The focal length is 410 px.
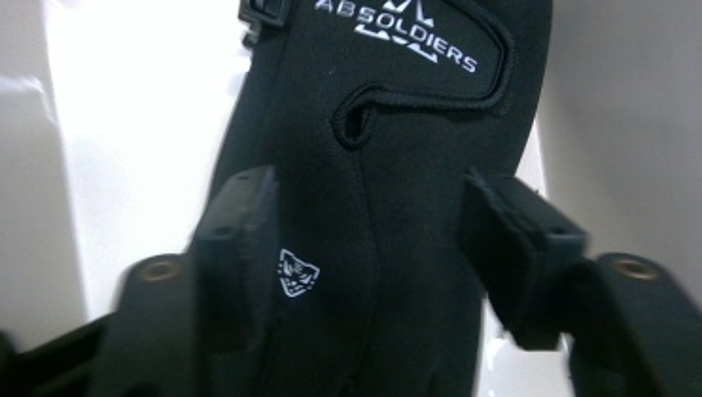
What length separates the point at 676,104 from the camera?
187mm

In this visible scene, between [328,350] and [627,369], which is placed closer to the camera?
[627,369]

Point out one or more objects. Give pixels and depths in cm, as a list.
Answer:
- black glove [396,169]: 12.8 cm

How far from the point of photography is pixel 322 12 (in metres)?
0.131

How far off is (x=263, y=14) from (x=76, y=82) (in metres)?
0.070

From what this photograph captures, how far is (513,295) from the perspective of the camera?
0.267ft

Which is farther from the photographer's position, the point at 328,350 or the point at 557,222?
the point at 328,350

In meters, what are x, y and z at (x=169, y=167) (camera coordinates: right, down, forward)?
(-0.064, -0.011, 0.144)

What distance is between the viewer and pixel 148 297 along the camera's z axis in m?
0.063

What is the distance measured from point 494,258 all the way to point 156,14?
0.459 feet

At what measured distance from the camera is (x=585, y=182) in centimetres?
17.7

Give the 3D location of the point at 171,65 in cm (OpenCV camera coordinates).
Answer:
(-6.4, -4.8, 14.6)

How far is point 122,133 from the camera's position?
5.58 inches

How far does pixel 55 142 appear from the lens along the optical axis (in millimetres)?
138

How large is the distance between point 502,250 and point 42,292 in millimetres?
146

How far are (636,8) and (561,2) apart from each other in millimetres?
38

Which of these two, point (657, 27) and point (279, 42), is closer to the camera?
point (279, 42)

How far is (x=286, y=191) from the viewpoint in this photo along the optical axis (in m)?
0.117
